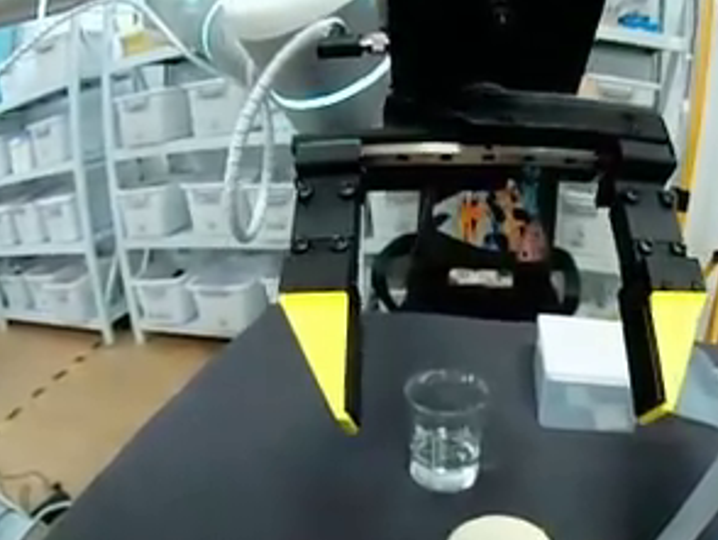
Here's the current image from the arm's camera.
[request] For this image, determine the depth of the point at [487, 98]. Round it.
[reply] About 7 inches.
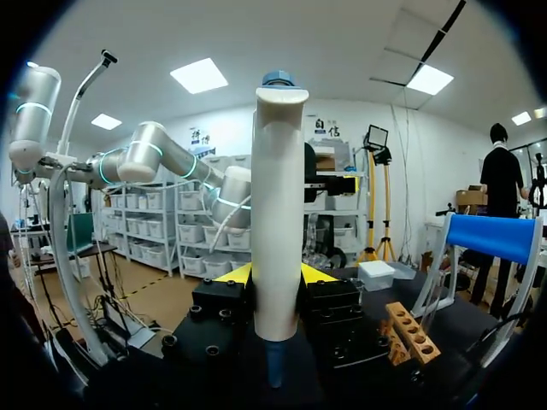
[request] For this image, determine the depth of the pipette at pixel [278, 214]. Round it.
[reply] About 3 inches.
